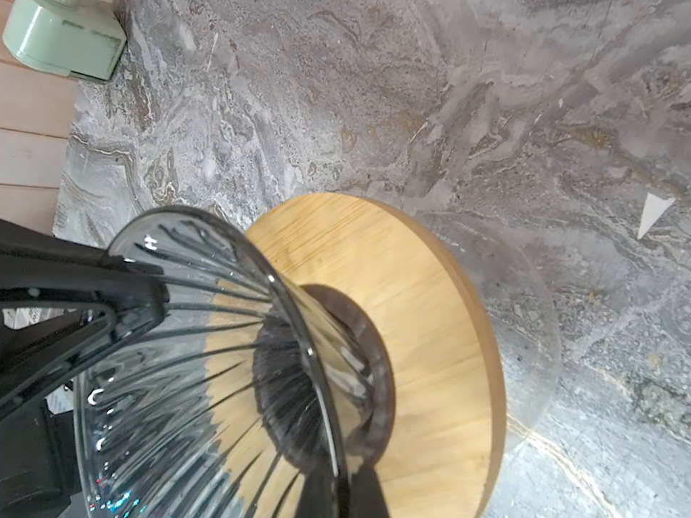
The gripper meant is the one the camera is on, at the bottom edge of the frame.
Distance from the fingertips to the dripper seen at x=167, y=432: 8.5 centimeters.
